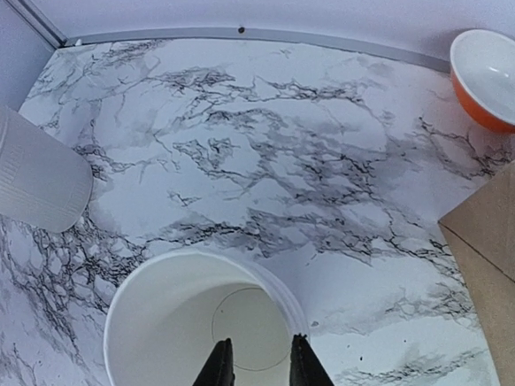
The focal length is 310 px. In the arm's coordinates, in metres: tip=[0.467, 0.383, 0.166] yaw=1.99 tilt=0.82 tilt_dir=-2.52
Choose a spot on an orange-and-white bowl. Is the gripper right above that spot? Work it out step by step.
Orange-and-white bowl: at (500, 77)
Where the gripper would land: (300, 324)
Error right in the picture ≈ 0.232 m
Error up in the picture ≈ 0.212 m
Picture right, in the arm's axes = (cos(yaw), sin(yaw)) = (cos(1.99), sin(1.99)) = (-0.407, 0.913)
Picture up, in the arm's axes = (-sin(yaw), cos(yaw)) = (-0.913, -0.407)
Move = error right × picture right + error up × picture up = 0.232 × (-0.407, 0.913) + 0.212 × (-0.913, -0.407) = (-0.288, 0.126) m
New position = tip + move = (0.467, 0.383) + (-0.288, 0.126) = (0.179, 0.509) m
Distance to move = √((-0.288)² + 0.126²) = 0.314 m
Lined up (within 0.02 m)? 0.314 ≥ 0.02, so no
